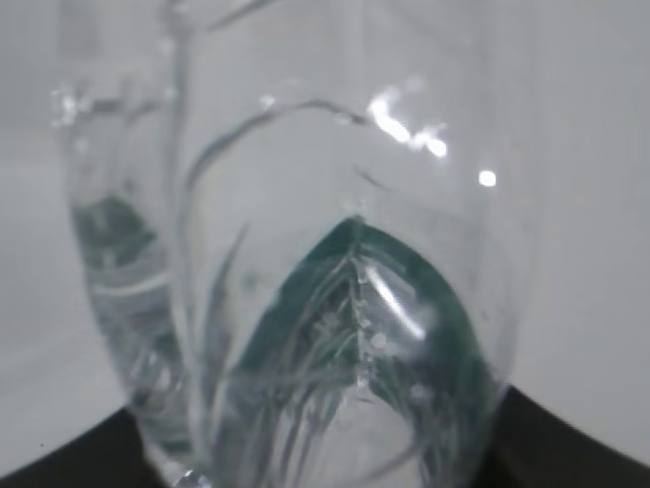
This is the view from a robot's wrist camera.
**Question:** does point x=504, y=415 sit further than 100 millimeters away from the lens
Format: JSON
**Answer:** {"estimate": false}

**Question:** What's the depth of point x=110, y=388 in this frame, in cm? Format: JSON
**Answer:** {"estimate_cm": 26.7}

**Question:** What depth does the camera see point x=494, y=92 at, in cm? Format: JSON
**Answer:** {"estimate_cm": 34.1}

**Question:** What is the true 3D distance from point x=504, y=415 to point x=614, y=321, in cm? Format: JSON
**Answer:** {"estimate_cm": 34.0}

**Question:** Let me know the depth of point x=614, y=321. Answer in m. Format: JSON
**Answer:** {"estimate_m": 0.361}

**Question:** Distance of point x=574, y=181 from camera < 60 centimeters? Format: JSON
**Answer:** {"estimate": true}

